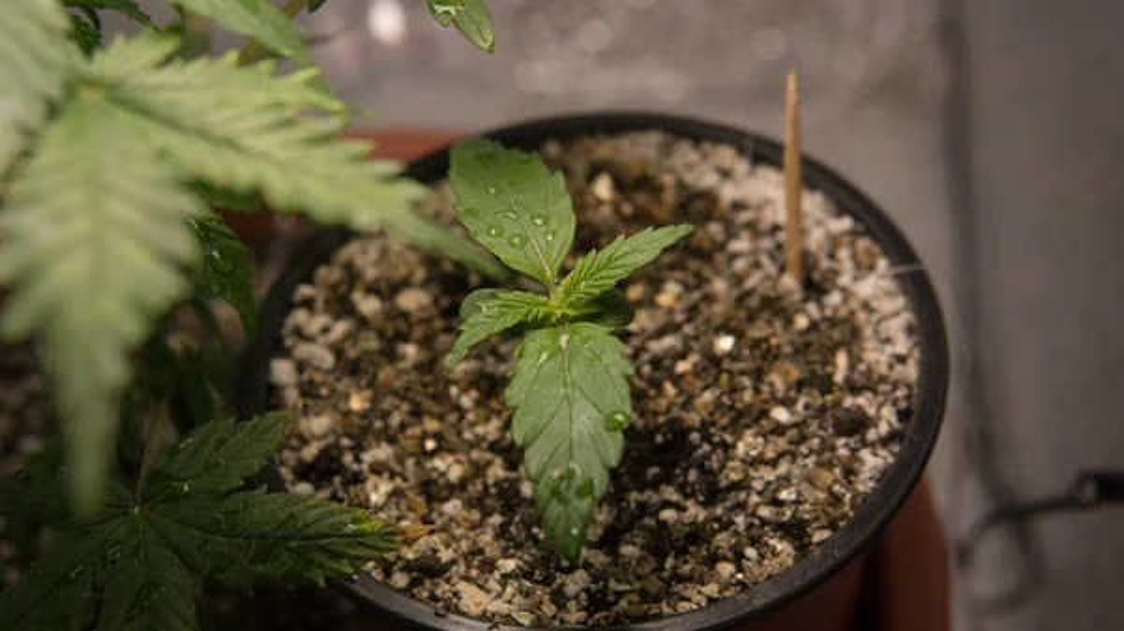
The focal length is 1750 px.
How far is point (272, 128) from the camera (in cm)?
21.6
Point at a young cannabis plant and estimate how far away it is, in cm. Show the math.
Location: (559, 322)
Edges: (517, 154), (577, 558)
Size in the image = √((577 - 517)² + (558 - 154)²) = 408 px
Actual size ≈ 6.1 cm
Depth = focal length · actual size / size in the image = 1750 · 6.1 / 408 = 26.2 cm
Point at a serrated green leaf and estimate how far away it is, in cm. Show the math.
Location: (268, 141)
Edges: (96, 58), (501, 268)
Size in the image = √((501 - 96)² + (268 - 58)²) = 456 px
Actual size ≈ 5.5 cm
Depth = focal length · actual size / size in the image = 1750 · 5.5 / 456 = 21.1 cm
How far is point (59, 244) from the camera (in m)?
0.19
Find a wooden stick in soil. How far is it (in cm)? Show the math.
Location: (793, 182)
Edges: (791, 70), (798, 283)
Size in the image = √((798 - 791)² + (283 - 70)²) = 213 px
Actual size ≈ 3.8 cm
Depth = focal length · actual size / size in the image = 1750 · 3.8 / 213 = 31.2 cm
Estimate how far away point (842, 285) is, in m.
0.33
